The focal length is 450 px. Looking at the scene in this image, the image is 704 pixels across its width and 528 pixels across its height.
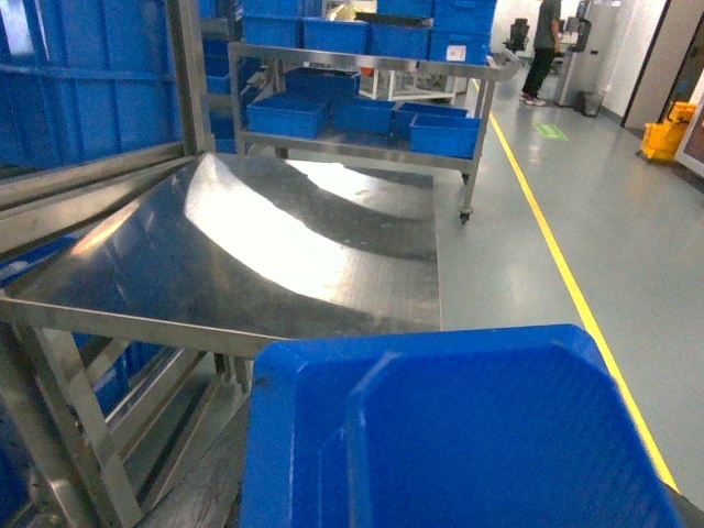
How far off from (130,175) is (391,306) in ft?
1.855

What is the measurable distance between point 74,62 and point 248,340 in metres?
0.601

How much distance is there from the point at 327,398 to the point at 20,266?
0.718 meters

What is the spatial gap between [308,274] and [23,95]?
0.577 metres

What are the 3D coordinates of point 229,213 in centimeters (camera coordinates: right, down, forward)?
(-23.3, -10.9, 78.1)

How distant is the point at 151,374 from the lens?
111.9 centimetres

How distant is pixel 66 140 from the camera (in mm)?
754

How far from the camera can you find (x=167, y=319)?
1.702ft

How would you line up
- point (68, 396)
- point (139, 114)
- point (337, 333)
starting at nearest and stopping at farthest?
point (337, 333) < point (68, 396) < point (139, 114)

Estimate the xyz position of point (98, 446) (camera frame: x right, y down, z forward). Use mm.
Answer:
(-422, 274, 709)

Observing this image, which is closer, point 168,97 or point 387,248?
point 387,248

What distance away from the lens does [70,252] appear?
63.6 cm

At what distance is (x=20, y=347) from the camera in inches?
22.83

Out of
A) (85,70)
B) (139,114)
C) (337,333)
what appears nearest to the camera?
(337,333)

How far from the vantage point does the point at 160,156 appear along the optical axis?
95.1 cm

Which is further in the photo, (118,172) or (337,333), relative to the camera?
(118,172)

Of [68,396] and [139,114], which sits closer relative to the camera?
[68,396]

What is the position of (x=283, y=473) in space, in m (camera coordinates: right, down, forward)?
(-0.011, 0.028, 0.064)

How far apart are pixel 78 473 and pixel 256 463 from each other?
0.860 meters

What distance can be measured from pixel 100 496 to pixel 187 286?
0.485 meters

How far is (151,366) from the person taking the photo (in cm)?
115.1

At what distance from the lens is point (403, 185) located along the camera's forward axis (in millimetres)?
952

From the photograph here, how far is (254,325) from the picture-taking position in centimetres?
52.0
